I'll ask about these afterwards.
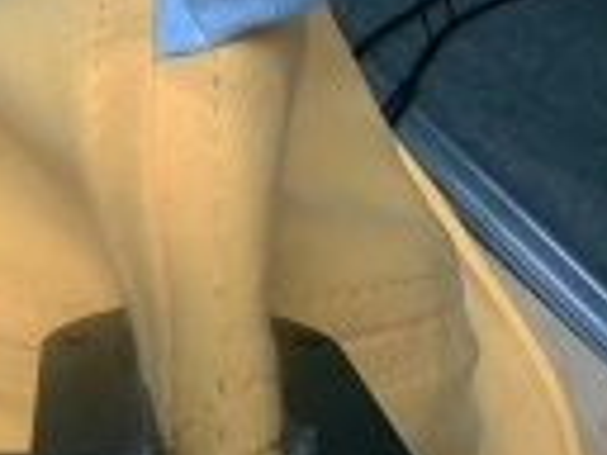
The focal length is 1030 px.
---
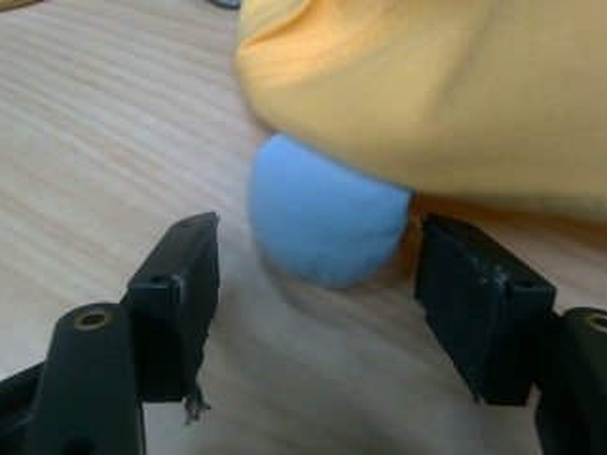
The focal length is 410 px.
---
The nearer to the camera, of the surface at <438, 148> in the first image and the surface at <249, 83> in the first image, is the surface at <249, 83> in the first image.
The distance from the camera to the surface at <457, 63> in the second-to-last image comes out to 1604 millimeters.
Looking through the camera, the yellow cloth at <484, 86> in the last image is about 77 millimeters away.
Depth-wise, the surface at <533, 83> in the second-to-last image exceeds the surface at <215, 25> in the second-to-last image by 1535 millimeters.
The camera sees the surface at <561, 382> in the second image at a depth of 65 millimeters.
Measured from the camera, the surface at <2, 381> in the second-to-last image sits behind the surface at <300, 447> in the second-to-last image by 38 millimeters.
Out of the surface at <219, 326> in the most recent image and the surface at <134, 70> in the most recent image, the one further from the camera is the surface at <134, 70> in the most recent image.
